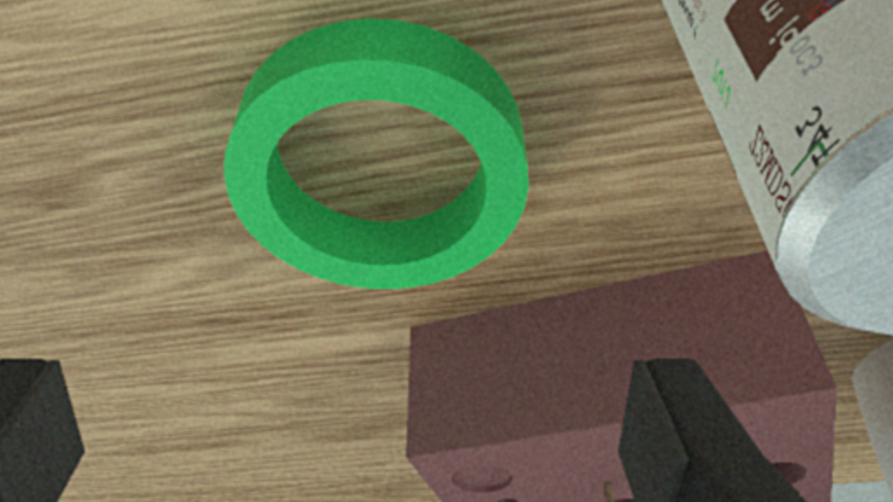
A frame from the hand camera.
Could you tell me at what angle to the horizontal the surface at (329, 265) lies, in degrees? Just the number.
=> 2
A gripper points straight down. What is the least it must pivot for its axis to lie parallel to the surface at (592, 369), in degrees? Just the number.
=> 0
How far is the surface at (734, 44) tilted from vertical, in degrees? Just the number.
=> 0
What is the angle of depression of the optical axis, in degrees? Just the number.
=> 43
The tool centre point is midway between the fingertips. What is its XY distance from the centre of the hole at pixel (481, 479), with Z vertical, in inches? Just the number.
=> 7.8
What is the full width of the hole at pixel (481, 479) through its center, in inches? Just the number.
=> 1.0
